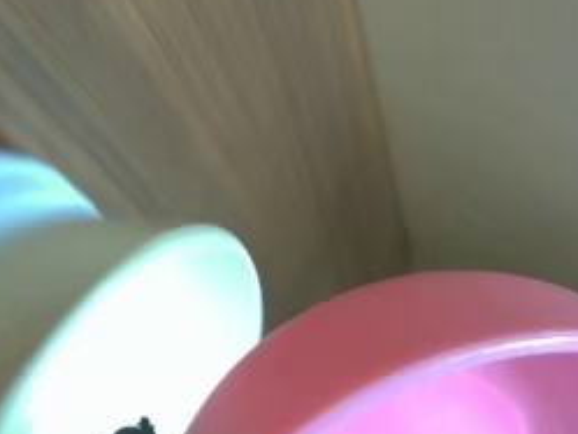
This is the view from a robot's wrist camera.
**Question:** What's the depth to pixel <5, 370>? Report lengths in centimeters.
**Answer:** Looks like 17.6 centimeters.

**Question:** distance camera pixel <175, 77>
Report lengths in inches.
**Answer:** That's 14.7 inches.

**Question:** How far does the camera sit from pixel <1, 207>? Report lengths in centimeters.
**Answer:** Looks like 23.9 centimeters.

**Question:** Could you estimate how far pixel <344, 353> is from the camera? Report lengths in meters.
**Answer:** Depth: 0.077 meters.

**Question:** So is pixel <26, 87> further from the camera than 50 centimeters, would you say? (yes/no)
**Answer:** no

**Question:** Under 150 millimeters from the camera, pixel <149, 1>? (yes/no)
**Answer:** no

